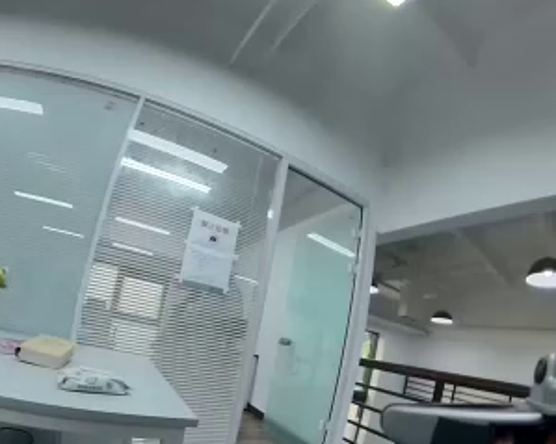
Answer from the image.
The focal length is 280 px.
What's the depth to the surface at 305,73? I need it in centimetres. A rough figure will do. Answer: approx. 287 cm
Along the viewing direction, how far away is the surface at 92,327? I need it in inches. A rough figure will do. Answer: approx. 49 in
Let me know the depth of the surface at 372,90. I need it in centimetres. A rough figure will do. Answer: approx. 338 cm
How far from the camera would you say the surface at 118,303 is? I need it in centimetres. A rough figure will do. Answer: approx. 137 cm
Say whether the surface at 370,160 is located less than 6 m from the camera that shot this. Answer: yes
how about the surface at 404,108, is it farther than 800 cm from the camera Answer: no
